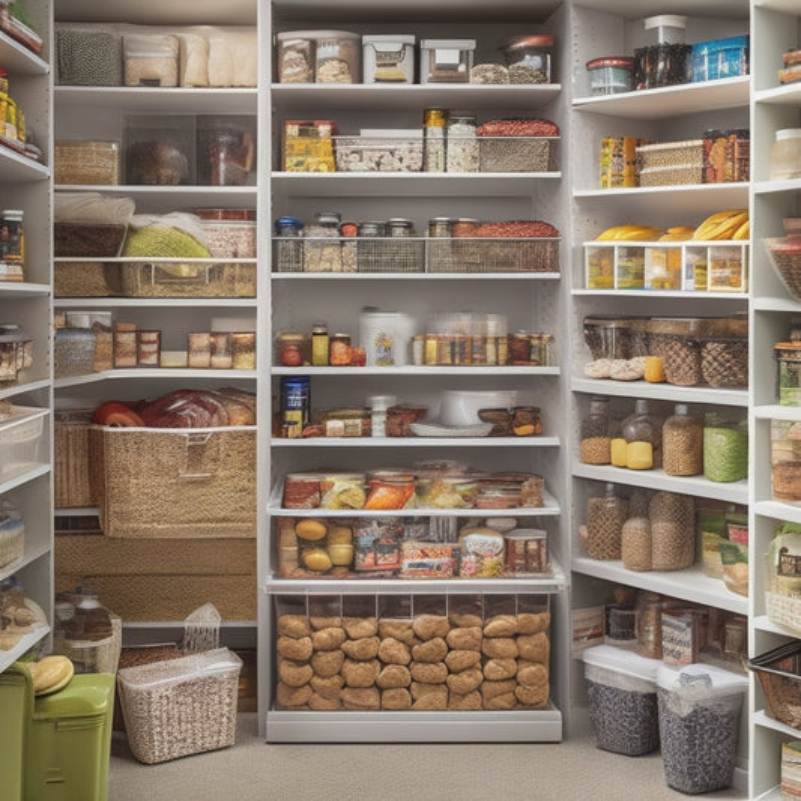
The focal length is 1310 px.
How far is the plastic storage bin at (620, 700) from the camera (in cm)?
427.3
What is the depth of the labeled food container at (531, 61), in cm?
449.6
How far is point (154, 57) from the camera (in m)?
4.617
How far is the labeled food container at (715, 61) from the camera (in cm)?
412.9
